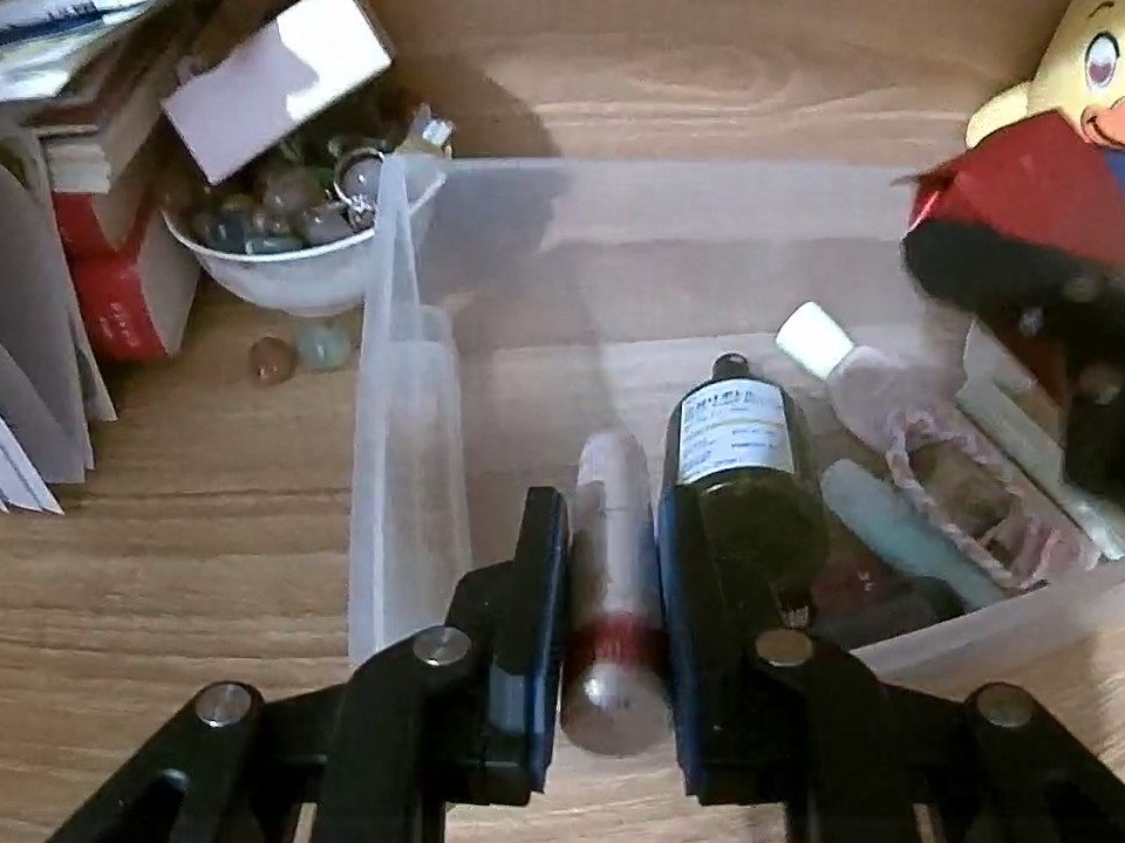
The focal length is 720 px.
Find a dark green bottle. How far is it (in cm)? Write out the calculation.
Pixel: (736, 430)
Edge pixels: (699, 386), (809, 589)
Size in pixels = √((809 - 699)² + (589 - 386)²) = 231 px
Physical size ≈ 6.0 cm
Depth = focal length × physical size / size in pixels = 720 × 6.0 / 231 = 18.7 cm
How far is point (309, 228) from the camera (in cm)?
20.9
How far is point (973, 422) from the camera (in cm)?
24.2
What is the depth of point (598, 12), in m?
0.283
